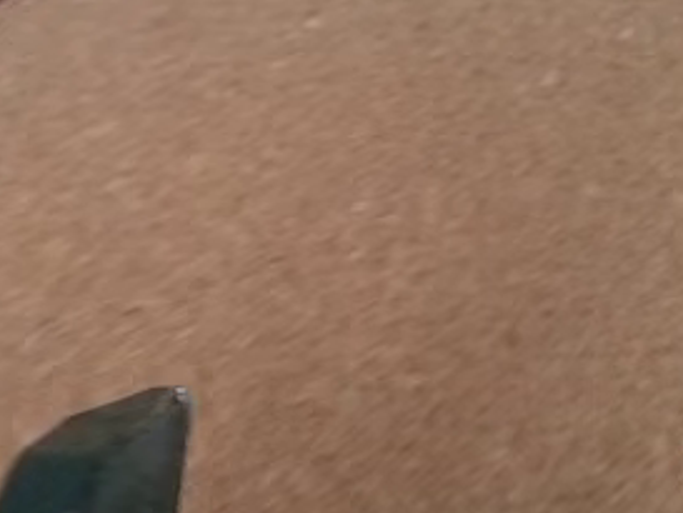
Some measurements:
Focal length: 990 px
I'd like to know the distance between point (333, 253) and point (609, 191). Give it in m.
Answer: ~0.06 metres
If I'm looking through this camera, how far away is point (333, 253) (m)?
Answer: ~0.21 metres
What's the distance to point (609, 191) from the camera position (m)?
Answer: ~0.21 metres
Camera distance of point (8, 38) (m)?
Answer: ~0.26 metres
